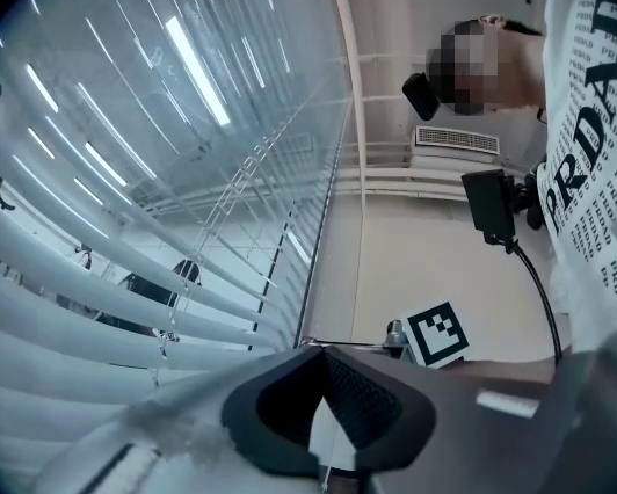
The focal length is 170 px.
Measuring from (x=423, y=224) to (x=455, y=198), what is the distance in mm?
421

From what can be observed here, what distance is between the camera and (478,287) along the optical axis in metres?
1.150

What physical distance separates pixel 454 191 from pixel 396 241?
0.777 meters

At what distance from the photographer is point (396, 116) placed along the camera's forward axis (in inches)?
52.48

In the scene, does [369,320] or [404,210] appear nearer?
[369,320]

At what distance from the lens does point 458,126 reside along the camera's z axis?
1181 millimetres

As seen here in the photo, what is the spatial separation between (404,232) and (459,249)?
58.9 cm

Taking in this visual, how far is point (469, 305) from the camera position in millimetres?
1111

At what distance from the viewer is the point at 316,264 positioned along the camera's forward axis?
0.911ft

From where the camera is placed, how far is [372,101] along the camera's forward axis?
50.57 inches

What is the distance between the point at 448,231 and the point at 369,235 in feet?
2.777

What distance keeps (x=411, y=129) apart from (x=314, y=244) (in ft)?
6.157

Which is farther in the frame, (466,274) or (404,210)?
(404,210)

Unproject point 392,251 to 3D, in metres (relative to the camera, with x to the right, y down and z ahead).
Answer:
(0.799, 0.035, 1.559)

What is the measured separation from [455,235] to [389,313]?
3.539 feet

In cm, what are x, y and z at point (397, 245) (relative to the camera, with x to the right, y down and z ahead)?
(85.8, -2.1, 157.8)

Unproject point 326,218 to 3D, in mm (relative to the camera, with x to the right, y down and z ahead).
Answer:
(34, -54, 329)

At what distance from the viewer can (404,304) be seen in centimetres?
129.2

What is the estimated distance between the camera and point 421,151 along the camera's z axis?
1298mm

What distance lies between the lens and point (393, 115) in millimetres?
1331
